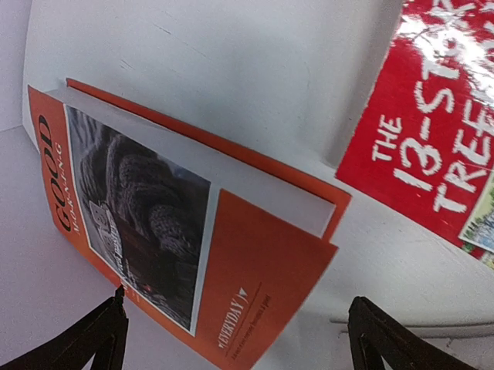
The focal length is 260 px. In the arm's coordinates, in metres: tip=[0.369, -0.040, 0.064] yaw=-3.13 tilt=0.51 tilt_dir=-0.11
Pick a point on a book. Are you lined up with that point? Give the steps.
Book: at (213, 239)
Going straight down, the gripper lands at: (265, 280)
Error right in the picture ≈ -0.027 m
Error up in the picture ≈ 0.014 m
Picture right, in the arm's axes = (cos(yaw), sin(yaw)) = (cos(-3.13), sin(-3.13)) = (-1.000, -0.012)
Picture up, in the arm's axes = (-sin(yaw), cos(yaw)) = (0.012, -1.000)
Move = error right × picture right + error up × picture up = -0.027 × (-1.000, -0.012) + 0.014 × (0.012, -1.000) = (0.027, -0.014) m
New position = tip + move = (0.369, -0.040) + (0.027, -0.014) = (0.396, -0.054) m
Length of the move = √(0.027² + (-0.014)²) = 0.030 m
Lined up (within 0.02 m)? 0.030 ≥ 0.02, so no
